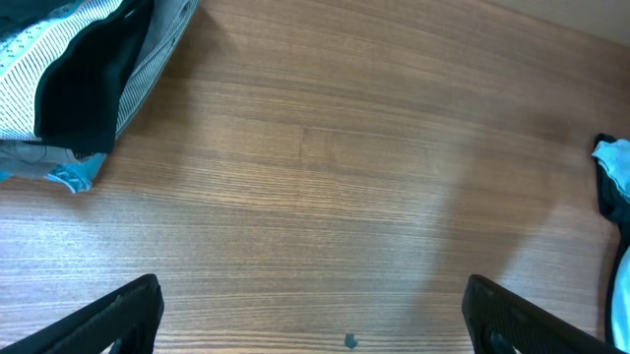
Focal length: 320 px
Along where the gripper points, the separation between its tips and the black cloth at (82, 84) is 14 centimetres.
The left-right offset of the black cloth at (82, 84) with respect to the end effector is 15 centimetres left.
